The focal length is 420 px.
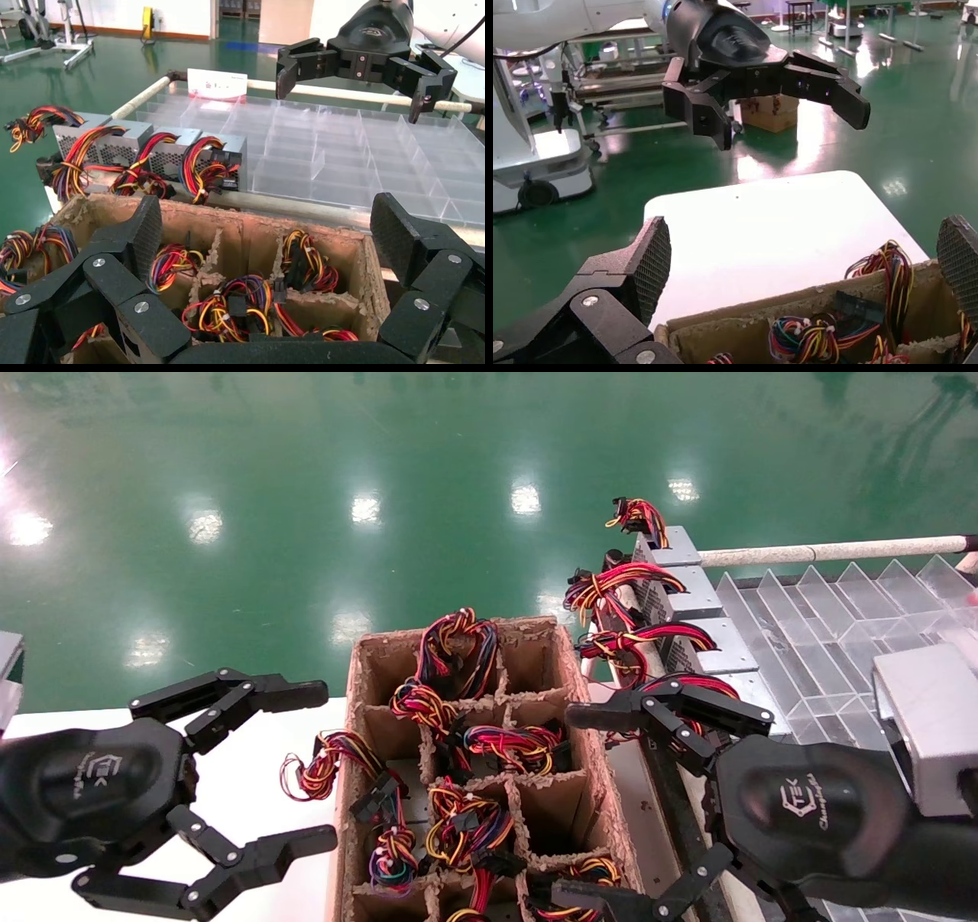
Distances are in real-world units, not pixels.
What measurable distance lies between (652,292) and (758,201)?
2.880 feet

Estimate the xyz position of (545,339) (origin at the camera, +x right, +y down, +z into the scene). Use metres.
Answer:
(-0.042, 0.035, 0.095)

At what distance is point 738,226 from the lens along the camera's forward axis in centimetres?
92.0

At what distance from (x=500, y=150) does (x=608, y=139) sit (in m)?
0.987

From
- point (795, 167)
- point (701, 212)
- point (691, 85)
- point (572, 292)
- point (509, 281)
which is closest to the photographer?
point (572, 292)

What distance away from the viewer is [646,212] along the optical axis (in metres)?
1.023

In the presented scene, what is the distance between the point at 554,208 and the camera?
224.7 centimetres

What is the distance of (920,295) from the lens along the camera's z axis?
1.373ft

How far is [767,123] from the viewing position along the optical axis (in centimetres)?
297.1

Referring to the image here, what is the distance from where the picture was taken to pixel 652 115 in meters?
3.289

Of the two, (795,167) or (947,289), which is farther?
(795,167)

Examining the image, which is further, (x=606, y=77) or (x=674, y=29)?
(x=606, y=77)

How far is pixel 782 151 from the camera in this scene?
8.777ft

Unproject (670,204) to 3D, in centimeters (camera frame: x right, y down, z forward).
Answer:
(-15.3, 5.6, 102.8)

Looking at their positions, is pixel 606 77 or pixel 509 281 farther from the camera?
pixel 606 77

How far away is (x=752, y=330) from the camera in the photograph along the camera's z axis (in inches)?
15.16

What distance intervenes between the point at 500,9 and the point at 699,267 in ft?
1.649

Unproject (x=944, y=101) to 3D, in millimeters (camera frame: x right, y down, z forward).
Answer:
(1618, -623, 3135)

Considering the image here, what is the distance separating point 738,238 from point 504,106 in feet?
5.115

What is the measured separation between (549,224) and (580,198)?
0.246 meters

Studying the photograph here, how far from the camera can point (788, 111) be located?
296.1 cm

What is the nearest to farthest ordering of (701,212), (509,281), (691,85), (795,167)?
(691,85) → (701,212) → (509,281) → (795,167)

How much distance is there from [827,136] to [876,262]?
2.460m
